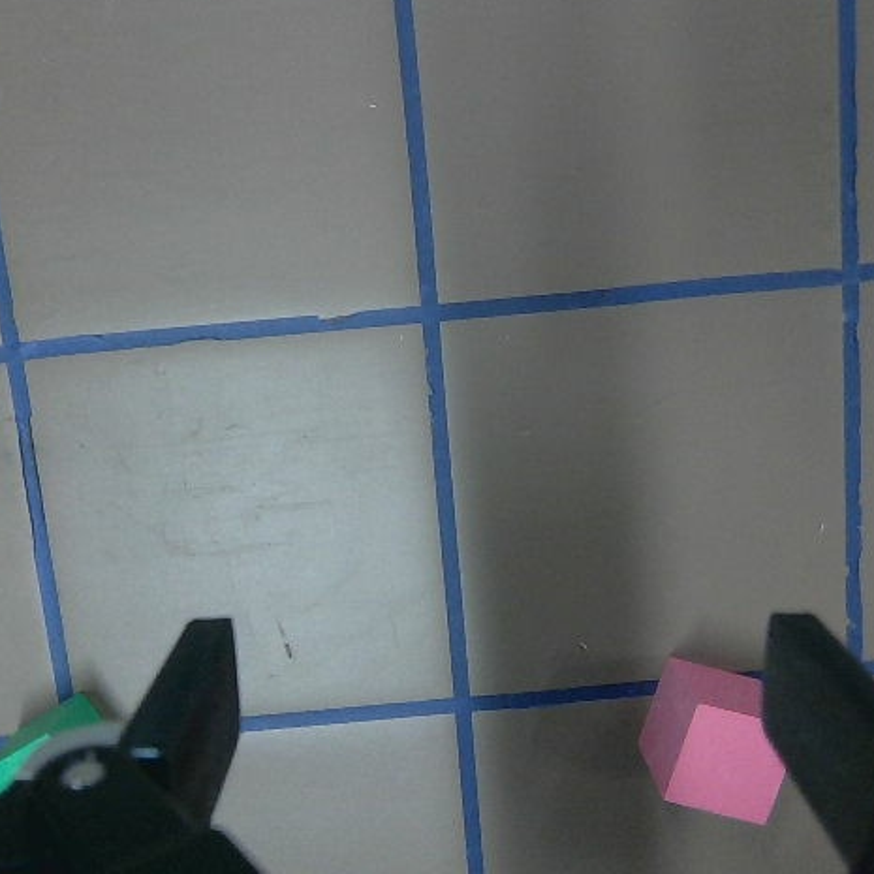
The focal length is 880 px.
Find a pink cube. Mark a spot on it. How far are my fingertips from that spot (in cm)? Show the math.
Where the fingertips would meet: at (499, 632), depth ≈ 15.9 cm
Pink cube: at (707, 750), depth ≈ 48.5 cm
Forward = object depth − fingertip depth = 48.5 − 15.9 = 32.6 cm
Right of the fingertips ≈ 13.8 cm
Down from the fingertips ≈ 14.5 cm
Straight-line distance = √(forward² + right² + down²) = √(32.6² + 13.8² + 14.5²) = 38.3 cm
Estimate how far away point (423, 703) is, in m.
0.542
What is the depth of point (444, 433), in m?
0.517
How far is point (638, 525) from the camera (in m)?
0.525
